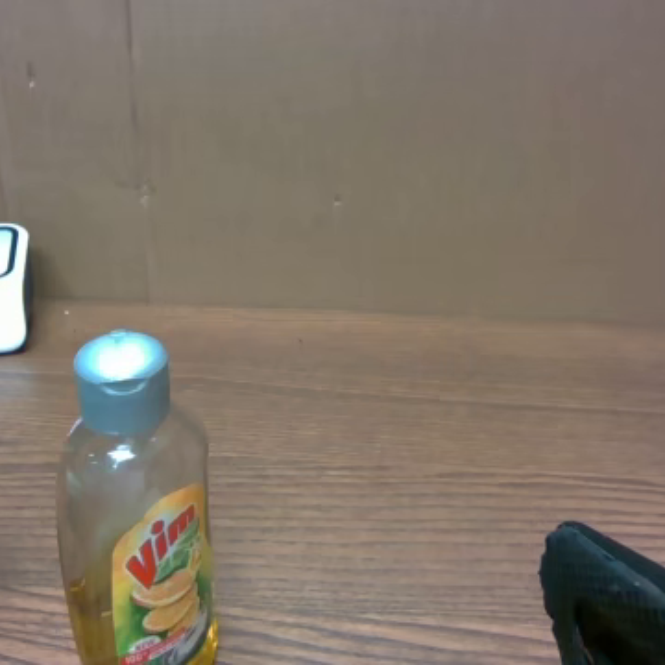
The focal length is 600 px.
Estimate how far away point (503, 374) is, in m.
0.515
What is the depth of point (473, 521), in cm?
35.5
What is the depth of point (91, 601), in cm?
22.2
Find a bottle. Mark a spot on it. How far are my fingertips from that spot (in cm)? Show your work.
Where the fingertips would meet: pixel (255, 549), depth ≈ 9.5 cm
Bottle: pixel (133, 479), depth ≈ 20.4 cm
Forward = object depth - fingertip depth = 20.4 - 9.5 = 10.9 cm
Right of the fingertips ≈ -4.2 cm
Down from the fingertips ≈ 1.6 cm
Total distance = sqrt(forward^2 + right^2 + down^2) = sqrt(10.9^2 + (-4.2)^2 + 1.6^2) = 11.8 cm
